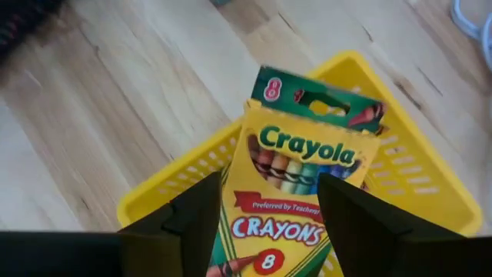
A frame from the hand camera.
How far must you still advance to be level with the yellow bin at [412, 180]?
Looks like 36mm.
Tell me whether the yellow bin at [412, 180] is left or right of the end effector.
Confirmed: right.
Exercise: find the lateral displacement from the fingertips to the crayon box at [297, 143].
It's 13mm right.
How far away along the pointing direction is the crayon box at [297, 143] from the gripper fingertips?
About 13mm, forward only.
